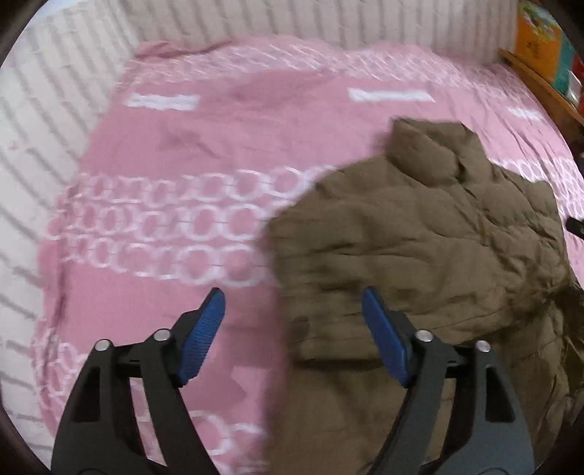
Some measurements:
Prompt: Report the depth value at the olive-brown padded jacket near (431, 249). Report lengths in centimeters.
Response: From where the picture was taken, the olive-brown padded jacket near (431, 249) is about 21.9cm away.

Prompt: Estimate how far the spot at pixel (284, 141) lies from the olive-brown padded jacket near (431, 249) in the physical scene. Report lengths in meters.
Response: Taking depth into account, the olive-brown padded jacket near (431, 249) and the spot at pixel (284, 141) are 0.312m apart.

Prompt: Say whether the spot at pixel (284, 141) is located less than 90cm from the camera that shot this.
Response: yes

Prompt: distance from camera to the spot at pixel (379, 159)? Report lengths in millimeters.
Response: From the viewpoint of this photo, the spot at pixel (379, 159) is 325mm away.

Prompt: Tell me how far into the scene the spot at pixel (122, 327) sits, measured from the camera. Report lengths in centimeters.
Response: The distance from the camera to the spot at pixel (122, 327) is 26.4cm.

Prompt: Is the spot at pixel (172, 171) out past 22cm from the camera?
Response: yes

